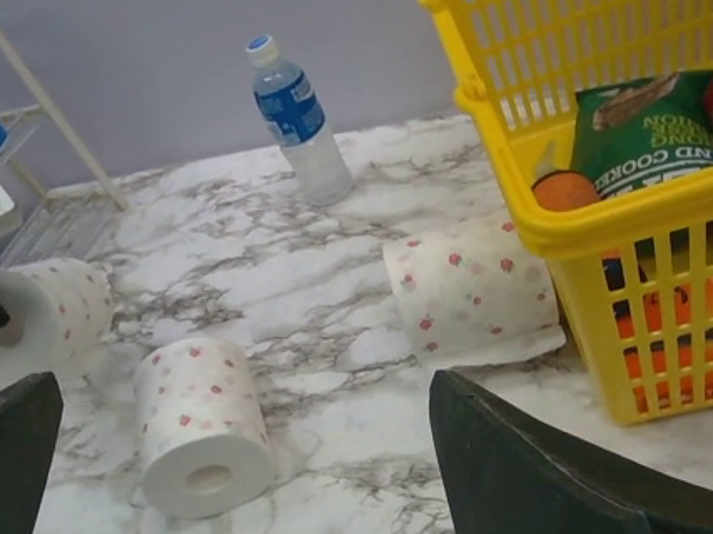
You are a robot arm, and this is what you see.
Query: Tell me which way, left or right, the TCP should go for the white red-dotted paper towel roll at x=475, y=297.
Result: right
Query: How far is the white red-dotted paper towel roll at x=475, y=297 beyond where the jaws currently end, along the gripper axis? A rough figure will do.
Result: approximately 24 cm
